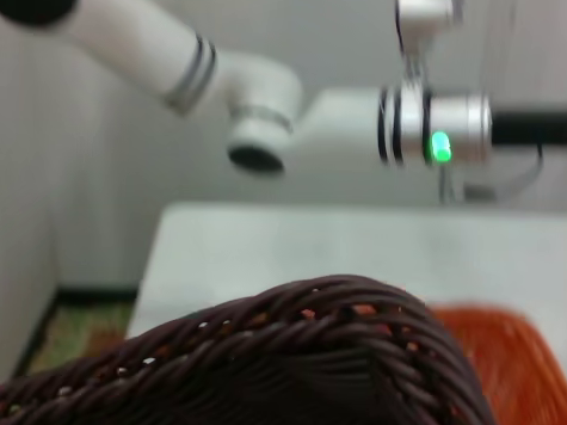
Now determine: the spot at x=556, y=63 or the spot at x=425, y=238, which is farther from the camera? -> The spot at x=556, y=63.
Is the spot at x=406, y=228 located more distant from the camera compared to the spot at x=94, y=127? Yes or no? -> No.
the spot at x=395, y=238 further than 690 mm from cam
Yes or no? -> Yes.
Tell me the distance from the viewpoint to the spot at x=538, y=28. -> 1045 mm.
